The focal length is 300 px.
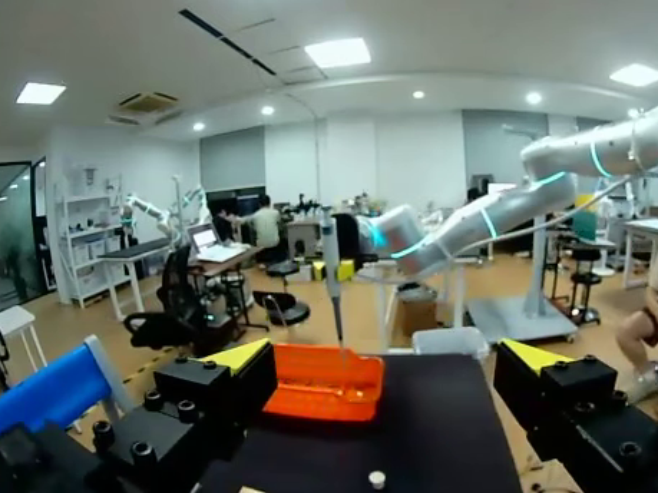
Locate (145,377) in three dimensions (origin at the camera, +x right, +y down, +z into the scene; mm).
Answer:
(-1428, 978, 1843)

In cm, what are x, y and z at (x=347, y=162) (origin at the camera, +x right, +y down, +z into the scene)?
(30.0, -144.6, 512.8)

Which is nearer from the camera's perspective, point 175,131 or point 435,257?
point 435,257

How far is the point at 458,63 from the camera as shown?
114.50 inches

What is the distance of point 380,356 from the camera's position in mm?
737

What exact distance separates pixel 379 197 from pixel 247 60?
10.645 ft

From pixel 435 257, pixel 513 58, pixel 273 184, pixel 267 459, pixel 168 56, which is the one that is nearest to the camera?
pixel 267 459

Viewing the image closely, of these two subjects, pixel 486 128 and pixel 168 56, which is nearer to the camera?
pixel 168 56

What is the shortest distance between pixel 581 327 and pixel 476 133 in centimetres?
399.7

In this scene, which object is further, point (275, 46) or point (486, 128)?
point (486, 128)

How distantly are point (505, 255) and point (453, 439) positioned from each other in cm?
469.4

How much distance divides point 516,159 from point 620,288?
3158mm

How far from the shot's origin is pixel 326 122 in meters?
5.24

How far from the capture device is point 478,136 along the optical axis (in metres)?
4.68

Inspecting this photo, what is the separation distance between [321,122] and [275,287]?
10.455 ft

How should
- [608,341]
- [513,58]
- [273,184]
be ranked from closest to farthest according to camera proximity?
[608,341]
[513,58]
[273,184]

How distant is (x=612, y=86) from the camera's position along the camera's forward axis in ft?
7.89

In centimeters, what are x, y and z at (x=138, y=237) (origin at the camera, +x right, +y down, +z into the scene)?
(-342.8, -11.8, 465.6)

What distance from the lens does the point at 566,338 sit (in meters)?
1.73

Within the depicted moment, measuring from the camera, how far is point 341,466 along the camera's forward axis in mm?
401

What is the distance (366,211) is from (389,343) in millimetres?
2248

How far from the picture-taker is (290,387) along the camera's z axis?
509mm

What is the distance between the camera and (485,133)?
4.64 meters
